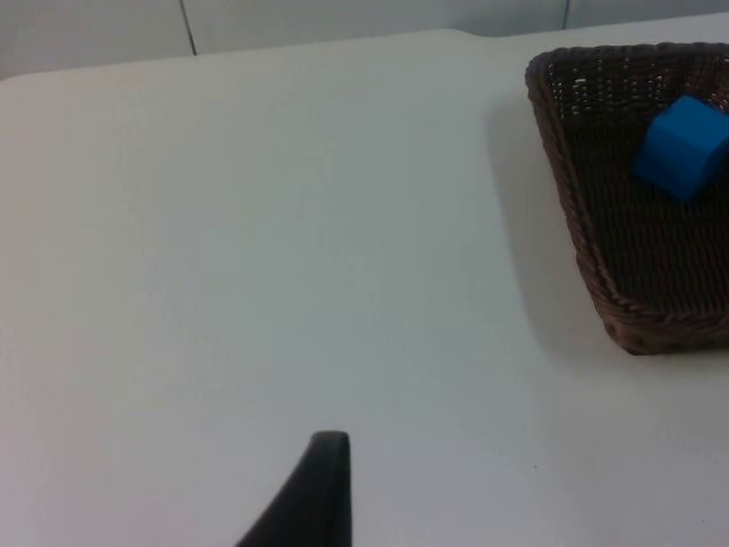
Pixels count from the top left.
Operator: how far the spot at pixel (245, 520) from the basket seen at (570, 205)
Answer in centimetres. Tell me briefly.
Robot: About 28.8 centimeters.
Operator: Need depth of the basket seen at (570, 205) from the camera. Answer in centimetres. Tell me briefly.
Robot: Estimated at 47.2 centimeters.
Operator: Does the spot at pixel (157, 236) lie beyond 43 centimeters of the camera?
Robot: yes
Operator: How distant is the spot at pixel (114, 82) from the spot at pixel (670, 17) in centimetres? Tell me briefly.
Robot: Best guess: 60.1 centimeters.
